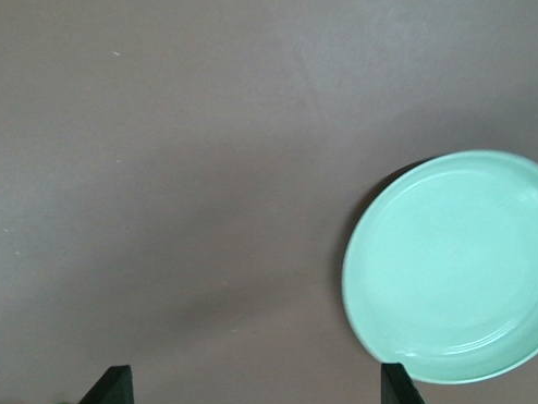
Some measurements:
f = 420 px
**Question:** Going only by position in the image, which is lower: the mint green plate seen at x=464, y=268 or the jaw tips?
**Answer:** the jaw tips

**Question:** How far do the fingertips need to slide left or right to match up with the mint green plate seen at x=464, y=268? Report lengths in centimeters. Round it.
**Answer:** 17 cm right

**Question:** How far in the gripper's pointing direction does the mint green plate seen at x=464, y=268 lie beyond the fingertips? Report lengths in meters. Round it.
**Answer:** around 0.20 m

